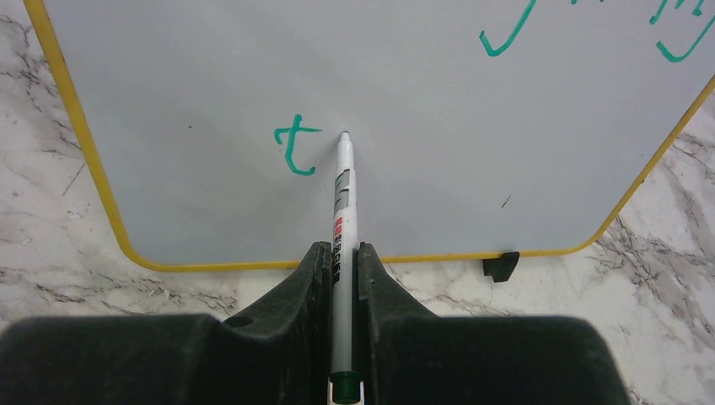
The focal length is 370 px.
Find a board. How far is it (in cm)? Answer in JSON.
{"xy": [513, 105], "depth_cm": 20.2}
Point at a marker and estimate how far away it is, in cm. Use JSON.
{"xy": [343, 375], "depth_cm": 10.0}
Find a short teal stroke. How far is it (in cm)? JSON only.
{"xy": [296, 128], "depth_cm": 19.1}
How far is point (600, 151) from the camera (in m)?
0.236
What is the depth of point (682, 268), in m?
0.369
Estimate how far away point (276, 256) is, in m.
0.248
